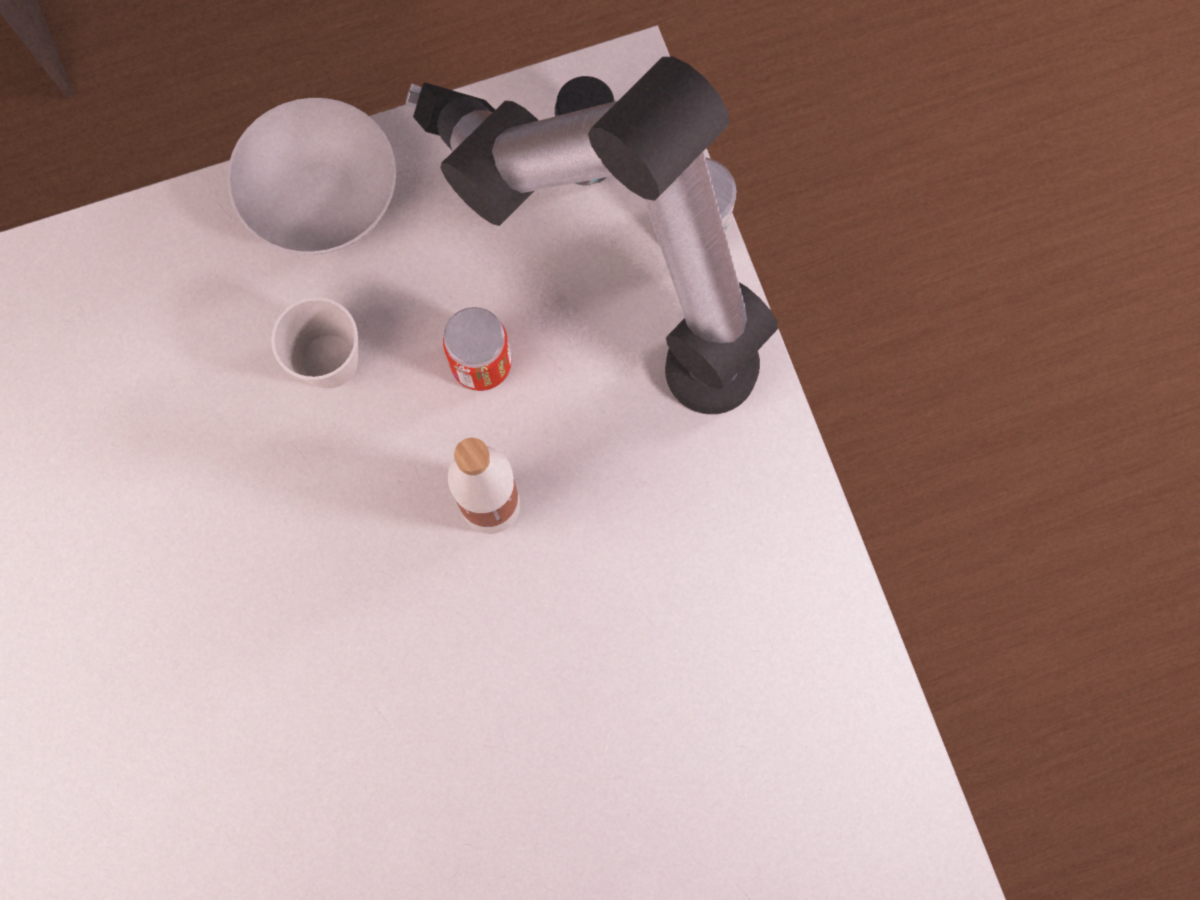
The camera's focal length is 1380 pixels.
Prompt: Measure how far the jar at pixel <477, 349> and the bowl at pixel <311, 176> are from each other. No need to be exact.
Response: Roughly 0.3 meters

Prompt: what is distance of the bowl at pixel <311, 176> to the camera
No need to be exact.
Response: Roughly 1.5 meters

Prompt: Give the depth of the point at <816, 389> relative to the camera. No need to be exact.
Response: Roughly 2.3 meters

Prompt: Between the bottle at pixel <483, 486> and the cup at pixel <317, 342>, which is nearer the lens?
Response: The bottle

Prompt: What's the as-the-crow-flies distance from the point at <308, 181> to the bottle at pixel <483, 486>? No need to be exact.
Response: Roughly 0.5 meters

